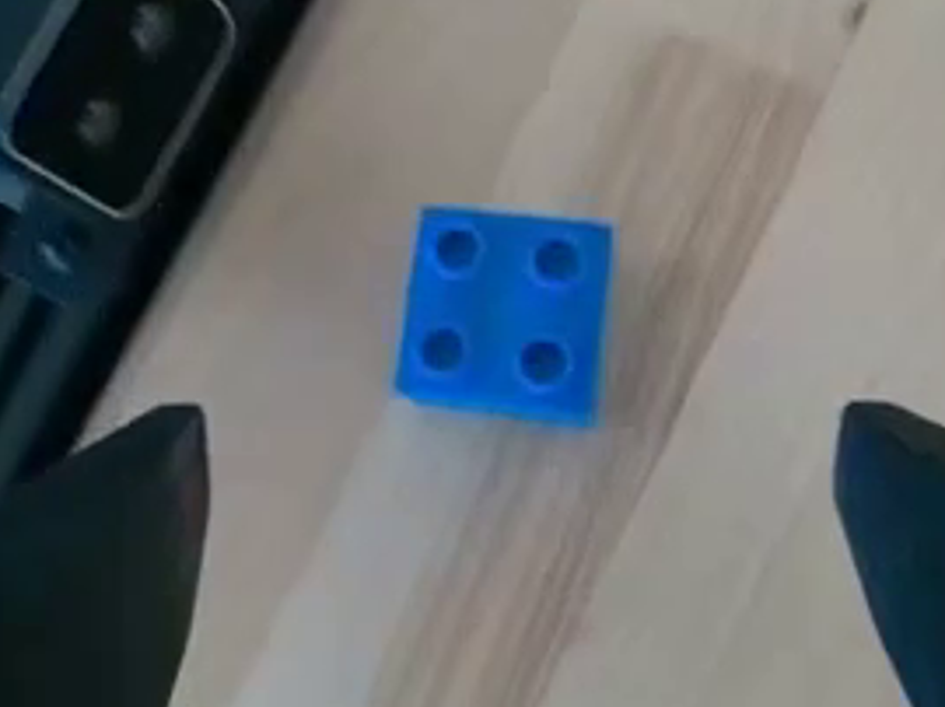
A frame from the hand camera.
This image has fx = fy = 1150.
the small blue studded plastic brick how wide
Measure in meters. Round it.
0.03
